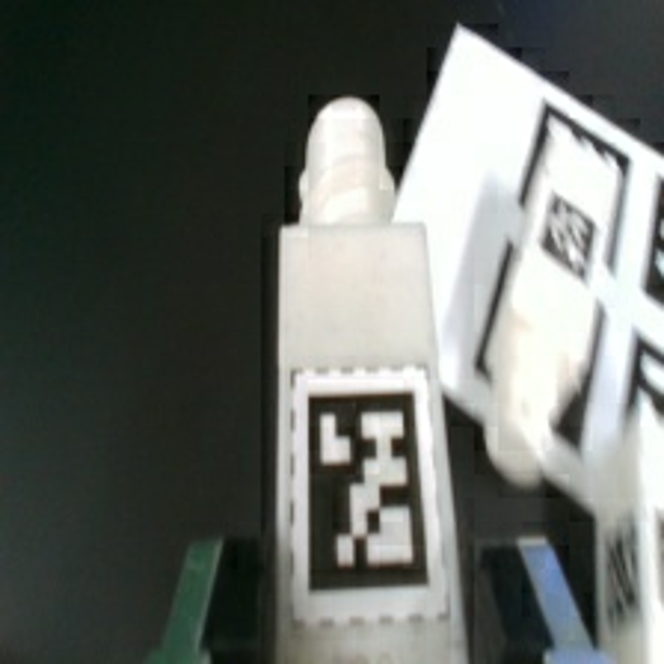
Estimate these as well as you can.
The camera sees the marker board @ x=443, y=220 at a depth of twenty-two centimetres.
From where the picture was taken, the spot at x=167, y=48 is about twenty-five centimetres away.
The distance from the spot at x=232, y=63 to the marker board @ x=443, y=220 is twelve centimetres.
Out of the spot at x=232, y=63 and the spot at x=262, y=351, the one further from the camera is the spot at x=232, y=63.
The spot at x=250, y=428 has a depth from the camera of nineteen centimetres.
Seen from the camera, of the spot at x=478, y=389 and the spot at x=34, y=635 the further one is the spot at x=478, y=389.
